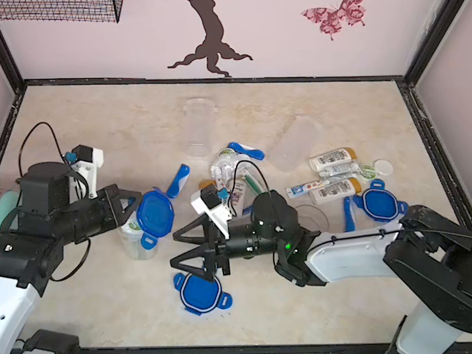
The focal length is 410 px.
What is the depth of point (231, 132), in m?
1.118
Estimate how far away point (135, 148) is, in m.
1.097
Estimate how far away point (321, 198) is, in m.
0.970
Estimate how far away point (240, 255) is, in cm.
72.5
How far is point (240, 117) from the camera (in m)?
1.153
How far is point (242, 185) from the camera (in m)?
0.983
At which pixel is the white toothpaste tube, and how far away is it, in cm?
(292, 191), 99.6 cm
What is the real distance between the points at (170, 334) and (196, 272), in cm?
18.9
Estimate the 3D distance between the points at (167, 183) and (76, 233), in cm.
41.2
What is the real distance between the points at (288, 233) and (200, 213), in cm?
15.0
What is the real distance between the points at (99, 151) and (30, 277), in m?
0.255
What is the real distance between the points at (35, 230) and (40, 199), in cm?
4.8
